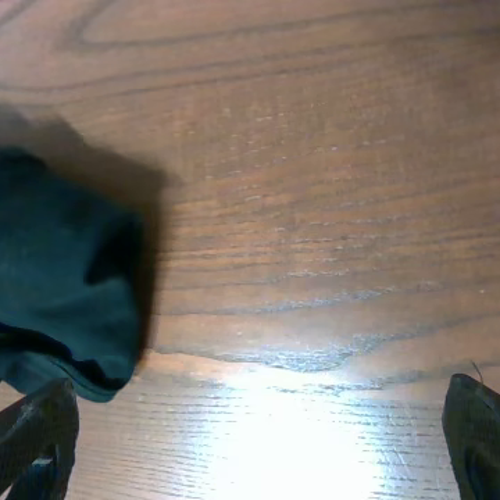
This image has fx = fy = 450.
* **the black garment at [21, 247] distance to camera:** 26.2 centimeters.
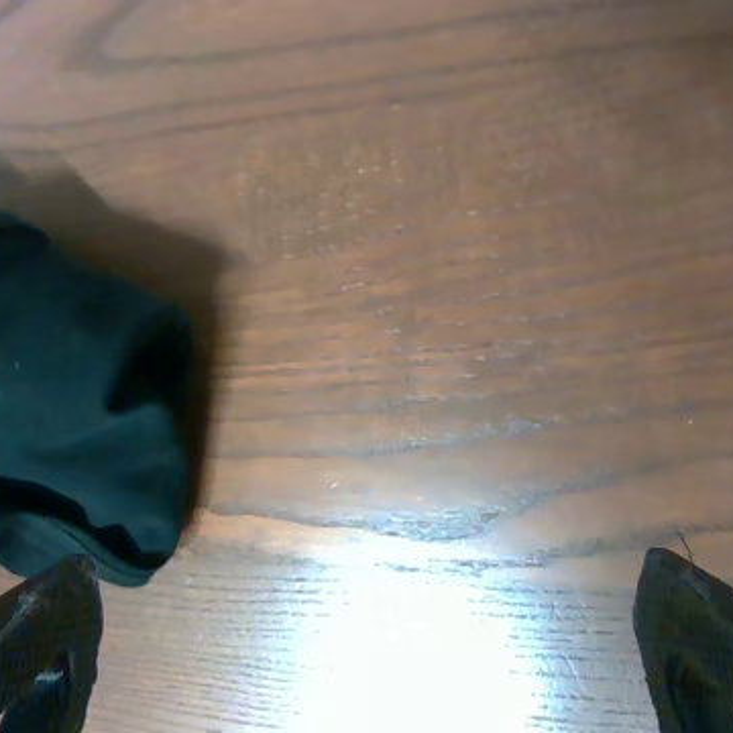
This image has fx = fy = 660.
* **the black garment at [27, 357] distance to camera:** 26.0 centimeters.
